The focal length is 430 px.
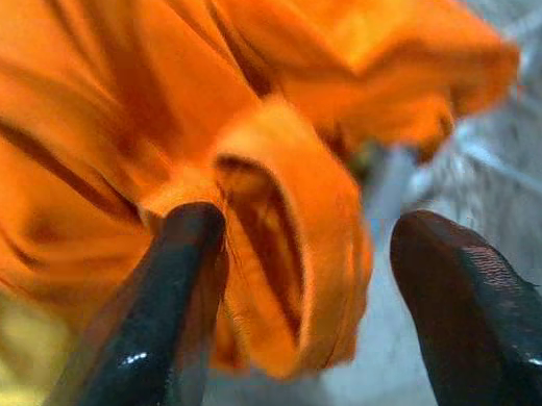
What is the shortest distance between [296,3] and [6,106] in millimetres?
139

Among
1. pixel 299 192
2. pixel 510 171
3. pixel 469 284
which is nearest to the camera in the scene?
pixel 469 284

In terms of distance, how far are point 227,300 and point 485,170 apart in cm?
104.5

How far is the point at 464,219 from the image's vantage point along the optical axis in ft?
3.10

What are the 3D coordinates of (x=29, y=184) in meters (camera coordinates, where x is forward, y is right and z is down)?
(0.111, -0.062, -0.005)

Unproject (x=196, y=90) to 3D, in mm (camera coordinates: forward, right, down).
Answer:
(149, -26, -39)

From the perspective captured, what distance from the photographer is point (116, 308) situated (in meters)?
0.06

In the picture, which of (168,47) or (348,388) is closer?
(168,47)

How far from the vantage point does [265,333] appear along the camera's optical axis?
0.355 ft

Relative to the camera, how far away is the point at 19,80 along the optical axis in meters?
0.11

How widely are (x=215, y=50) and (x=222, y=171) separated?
2.38 inches

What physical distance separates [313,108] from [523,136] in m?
1.08

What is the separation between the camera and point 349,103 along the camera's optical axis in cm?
20.8

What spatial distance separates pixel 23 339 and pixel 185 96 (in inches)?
3.59

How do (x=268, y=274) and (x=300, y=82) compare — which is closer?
(x=268, y=274)

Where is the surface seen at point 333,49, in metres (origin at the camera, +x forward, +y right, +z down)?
(0.188, 0.028, -0.068)

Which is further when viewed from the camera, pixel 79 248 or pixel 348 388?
pixel 348 388

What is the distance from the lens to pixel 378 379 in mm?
789

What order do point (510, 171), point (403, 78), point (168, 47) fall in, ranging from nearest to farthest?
point (168, 47)
point (403, 78)
point (510, 171)

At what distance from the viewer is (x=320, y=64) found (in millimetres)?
190

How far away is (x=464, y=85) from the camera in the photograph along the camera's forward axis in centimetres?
22.6

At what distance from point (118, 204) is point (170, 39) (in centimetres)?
5.5

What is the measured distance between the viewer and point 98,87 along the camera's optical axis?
12.0 cm
